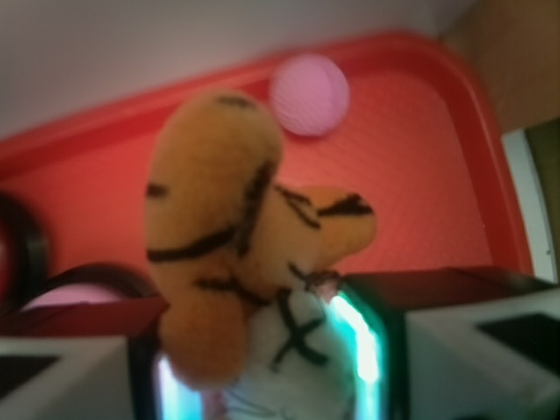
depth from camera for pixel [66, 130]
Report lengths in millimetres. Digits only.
154

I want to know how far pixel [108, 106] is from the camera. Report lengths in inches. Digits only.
6.1

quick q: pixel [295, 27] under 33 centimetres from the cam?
yes

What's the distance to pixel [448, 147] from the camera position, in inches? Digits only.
7.4

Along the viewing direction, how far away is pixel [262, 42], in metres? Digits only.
0.151

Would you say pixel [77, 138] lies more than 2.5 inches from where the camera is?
yes

